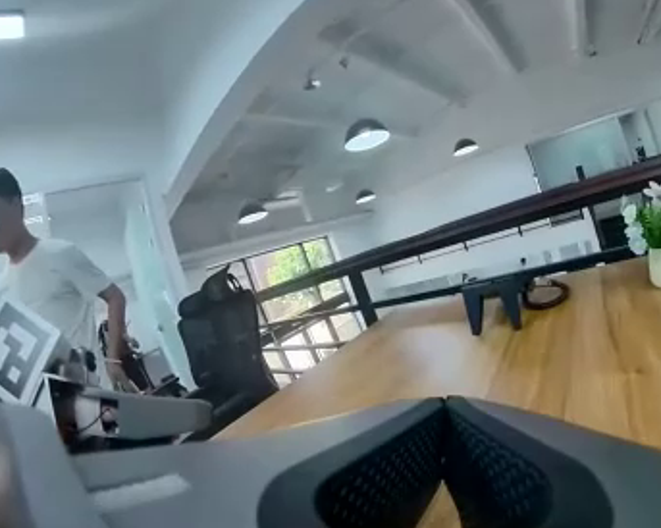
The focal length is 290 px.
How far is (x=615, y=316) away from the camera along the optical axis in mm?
319

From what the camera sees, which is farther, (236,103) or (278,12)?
(236,103)

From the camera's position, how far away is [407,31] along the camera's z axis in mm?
3036

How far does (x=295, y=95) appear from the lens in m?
3.895

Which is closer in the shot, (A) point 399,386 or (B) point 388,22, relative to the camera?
(A) point 399,386

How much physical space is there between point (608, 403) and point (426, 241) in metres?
0.840

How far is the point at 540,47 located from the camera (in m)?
3.251

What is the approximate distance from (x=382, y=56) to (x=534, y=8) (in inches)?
87.72

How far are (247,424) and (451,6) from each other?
4208mm

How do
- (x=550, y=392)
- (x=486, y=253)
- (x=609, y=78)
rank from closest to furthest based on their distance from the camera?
(x=550, y=392) < (x=609, y=78) < (x=486, y=253)

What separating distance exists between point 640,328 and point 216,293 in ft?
5.481

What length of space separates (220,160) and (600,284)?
5.417m

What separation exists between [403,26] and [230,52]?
251.6cm

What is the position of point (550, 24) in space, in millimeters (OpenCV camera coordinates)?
(2836, -3636, 2670)

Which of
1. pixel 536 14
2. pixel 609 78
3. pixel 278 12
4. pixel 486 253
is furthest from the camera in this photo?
pixel 486 253

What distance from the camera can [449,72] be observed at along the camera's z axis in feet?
13.255

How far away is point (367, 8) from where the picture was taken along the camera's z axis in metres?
2.474

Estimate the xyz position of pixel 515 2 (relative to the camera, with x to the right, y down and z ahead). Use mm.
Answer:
(1994, -3402, 2412)

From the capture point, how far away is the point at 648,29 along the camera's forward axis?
1.891 meters

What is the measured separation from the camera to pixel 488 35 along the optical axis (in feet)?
9.983

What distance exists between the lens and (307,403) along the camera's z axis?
1.922 feet

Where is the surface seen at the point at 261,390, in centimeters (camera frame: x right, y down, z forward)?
(-35.3, 59.1, 141.8)

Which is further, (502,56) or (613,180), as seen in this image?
(502,56)
